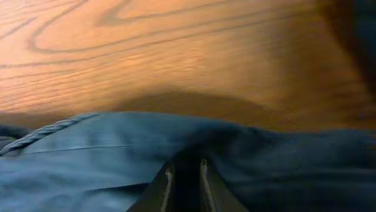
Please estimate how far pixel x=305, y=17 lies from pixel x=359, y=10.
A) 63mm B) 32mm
B)
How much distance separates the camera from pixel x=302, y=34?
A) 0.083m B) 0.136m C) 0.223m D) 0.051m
B)
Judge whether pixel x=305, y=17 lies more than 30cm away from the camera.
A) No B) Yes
A)
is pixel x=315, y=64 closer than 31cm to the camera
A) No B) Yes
B)
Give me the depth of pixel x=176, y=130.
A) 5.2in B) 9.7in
A)
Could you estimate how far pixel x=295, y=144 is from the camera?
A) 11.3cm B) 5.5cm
A)
